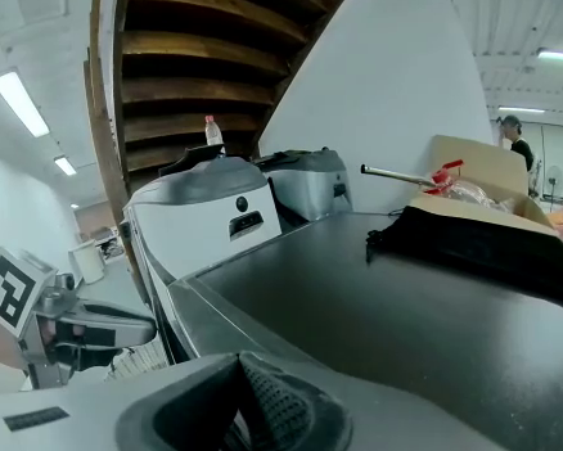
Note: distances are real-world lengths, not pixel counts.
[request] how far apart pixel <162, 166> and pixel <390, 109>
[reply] 167.3 centimetres
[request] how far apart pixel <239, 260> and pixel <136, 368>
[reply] 84.8 centimetres
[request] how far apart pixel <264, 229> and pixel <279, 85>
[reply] 139.1 centimetres
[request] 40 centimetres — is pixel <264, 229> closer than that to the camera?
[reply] no
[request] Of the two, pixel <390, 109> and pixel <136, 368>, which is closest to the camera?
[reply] pixel <136, 368>
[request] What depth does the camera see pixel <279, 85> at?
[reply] 148.1 centimetres
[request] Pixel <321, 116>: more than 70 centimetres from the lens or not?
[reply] yes
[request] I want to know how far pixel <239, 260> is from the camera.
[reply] 34.0 centimetres
